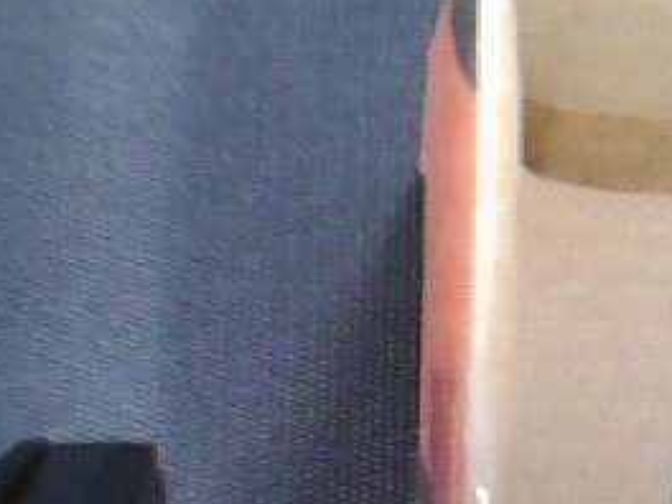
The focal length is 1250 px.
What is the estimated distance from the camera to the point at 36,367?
26.6 centimetres

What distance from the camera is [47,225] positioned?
275 millimetres

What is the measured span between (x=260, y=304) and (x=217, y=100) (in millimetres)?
45

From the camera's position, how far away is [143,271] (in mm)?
270

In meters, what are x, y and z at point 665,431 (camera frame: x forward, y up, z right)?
(0.256, -0.037, 0.067)

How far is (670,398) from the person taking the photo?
0.844 ft

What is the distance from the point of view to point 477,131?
12.8cm

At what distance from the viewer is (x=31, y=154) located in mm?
279

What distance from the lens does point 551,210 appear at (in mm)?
263

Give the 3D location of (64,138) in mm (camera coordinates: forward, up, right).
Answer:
(277, 25, -59)

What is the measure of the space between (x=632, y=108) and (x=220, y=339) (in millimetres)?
113

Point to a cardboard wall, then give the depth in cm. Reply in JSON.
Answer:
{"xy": [492, 375], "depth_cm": 12.3}

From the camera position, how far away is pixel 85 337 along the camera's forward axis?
0.881 feet

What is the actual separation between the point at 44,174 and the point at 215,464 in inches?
2.86
